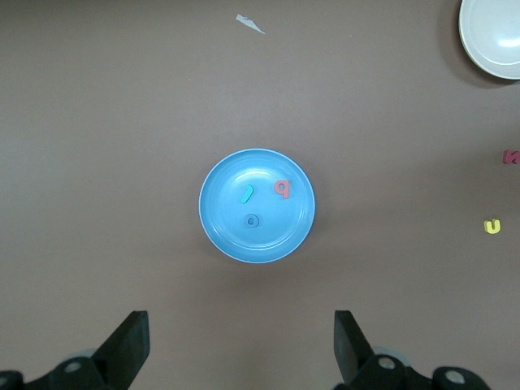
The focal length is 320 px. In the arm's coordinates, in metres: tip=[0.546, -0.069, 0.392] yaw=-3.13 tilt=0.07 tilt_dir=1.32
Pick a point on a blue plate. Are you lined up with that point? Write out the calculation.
Blue plate: pixel (257, 205)
Spot straight below the gripper: (260, 200)
Offset right in the image ≈ -0.006 m
Offset up in the image ≈ -0.008 m
Image right, in the arm's axes = (cos(yaw), sin(yaw)) = (cos(-3.13), sin(-3.13)) = (-1.000, -0.012)
Image up, in the arm's axes = (-sin(yaw), cos(yaw)) = (0.012, -1.000)
Move = offset right × image right + offset up × image up = -0.006 × (-1.000, -0.012) + (-0.008) × (0.012, -1.000) = (0.006, 0.008) m
Target = tip + move = (0.546, -0.069) + (0.006, 0.008) = (0.552, -0.061) m
Distance to move = √(0.006² + 0.008²) = 0.010 m
Lined up (within 0.02 m)? 0.010 < 0.02, so yes
